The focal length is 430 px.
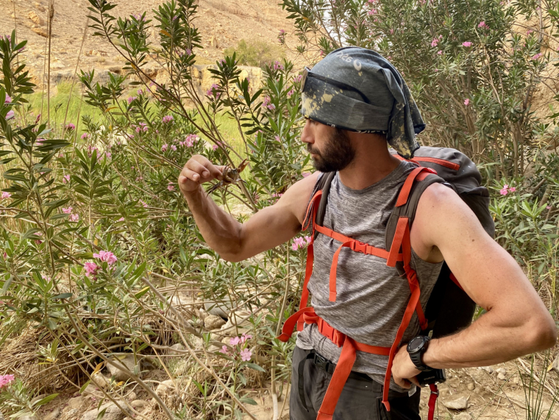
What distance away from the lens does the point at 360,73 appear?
53.9 inches

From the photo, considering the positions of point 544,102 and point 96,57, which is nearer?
point 544,102

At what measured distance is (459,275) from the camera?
1.16m

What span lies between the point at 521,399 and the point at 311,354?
1.94m

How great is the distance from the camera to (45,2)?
2558 centimetres

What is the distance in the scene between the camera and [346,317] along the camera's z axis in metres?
1.50

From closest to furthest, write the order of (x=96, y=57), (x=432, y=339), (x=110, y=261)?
1. (x=432, y=339)
2. (x=110, y=261)
3. (x=96, y=57)

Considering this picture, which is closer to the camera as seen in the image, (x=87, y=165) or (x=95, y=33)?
(x=87, y=165)

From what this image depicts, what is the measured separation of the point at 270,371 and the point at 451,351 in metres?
2.08

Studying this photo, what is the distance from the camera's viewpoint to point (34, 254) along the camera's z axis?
195 centimetres

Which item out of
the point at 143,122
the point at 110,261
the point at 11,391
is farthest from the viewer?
the point at 143,122

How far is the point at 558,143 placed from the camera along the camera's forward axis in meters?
4.00

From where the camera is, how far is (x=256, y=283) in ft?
8.94

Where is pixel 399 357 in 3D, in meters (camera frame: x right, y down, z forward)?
(0.37, 0.45, 1.34)

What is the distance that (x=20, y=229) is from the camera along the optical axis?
11.0ft

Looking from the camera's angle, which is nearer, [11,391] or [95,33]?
[11,391]

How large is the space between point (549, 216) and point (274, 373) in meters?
2.84

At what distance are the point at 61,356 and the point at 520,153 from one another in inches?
167

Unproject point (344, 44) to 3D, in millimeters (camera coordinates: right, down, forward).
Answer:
(649, -1645, 4330)

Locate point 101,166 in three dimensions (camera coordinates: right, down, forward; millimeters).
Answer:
(-923, -226, 2247)

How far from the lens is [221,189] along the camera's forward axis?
2312mm

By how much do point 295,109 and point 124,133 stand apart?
1474 mm

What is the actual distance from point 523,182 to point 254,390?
2.94m
